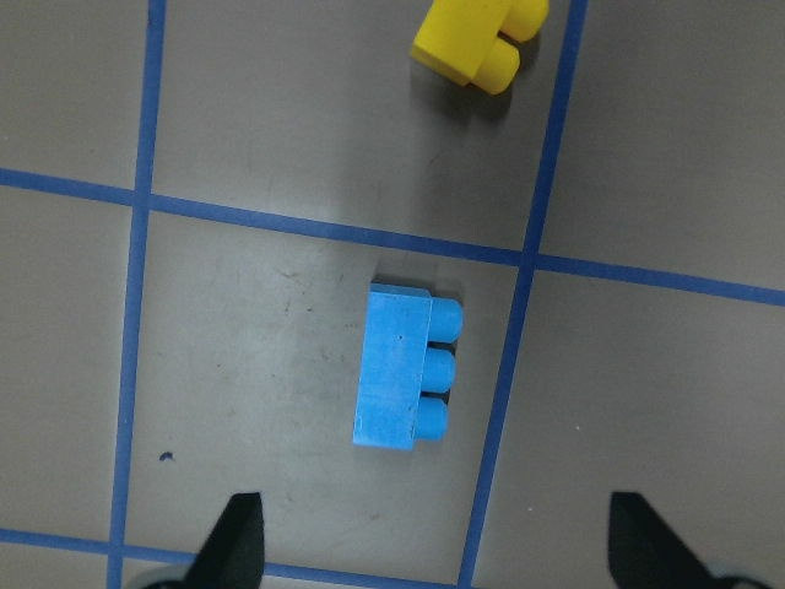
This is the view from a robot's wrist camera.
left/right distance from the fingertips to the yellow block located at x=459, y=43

right by 0.020 meters

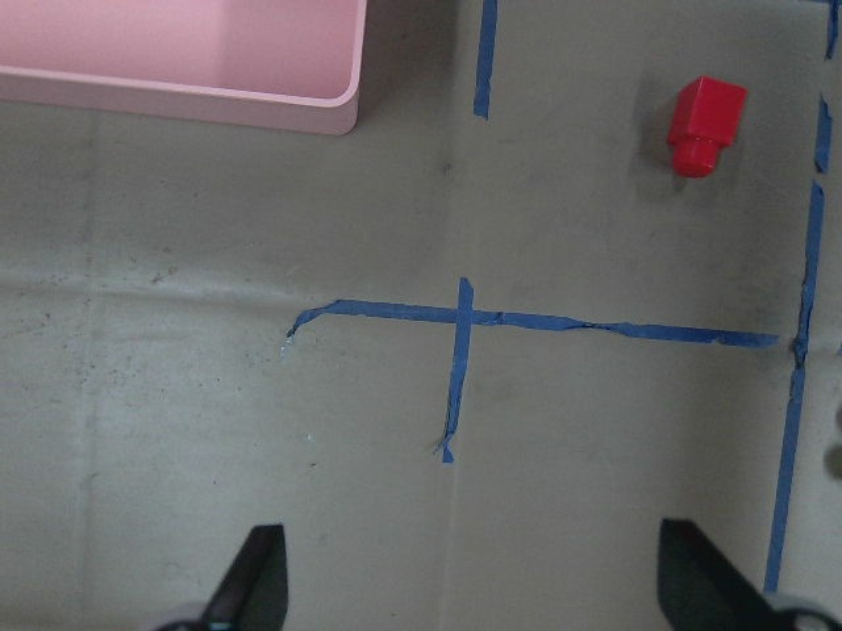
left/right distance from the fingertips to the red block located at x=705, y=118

right by 0.164 meters

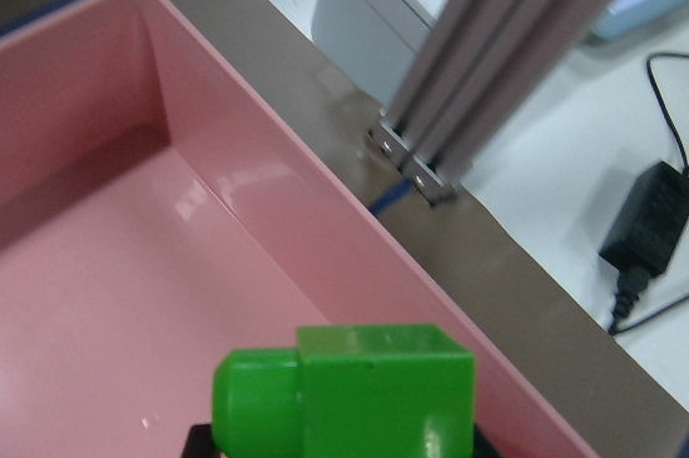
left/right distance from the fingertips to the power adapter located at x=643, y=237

right by 0.278 meters

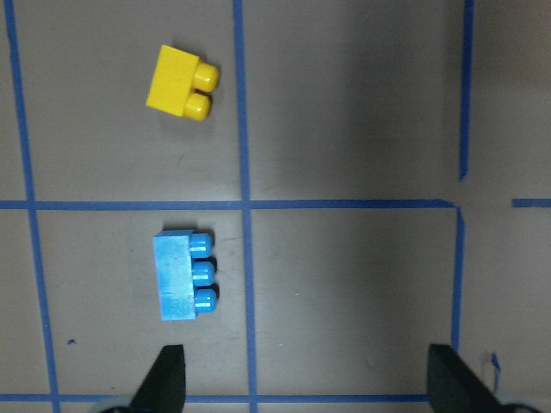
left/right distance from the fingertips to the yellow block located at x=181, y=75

left by 0.110 meters

